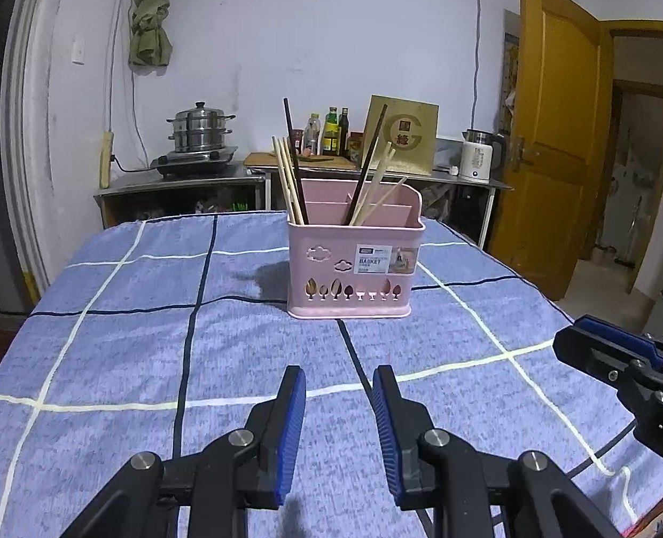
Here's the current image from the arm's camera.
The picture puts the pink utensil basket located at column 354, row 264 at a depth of 35 centimetres.
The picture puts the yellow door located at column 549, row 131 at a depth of 133 centimetres.
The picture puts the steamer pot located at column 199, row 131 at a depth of 122 centimetres.
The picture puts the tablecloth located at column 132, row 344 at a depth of 29 centimetres.
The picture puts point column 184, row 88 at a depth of 139 centimetres.
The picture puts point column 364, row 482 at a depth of 19 centimetres.
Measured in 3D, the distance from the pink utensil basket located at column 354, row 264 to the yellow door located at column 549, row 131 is 165 centimetres.
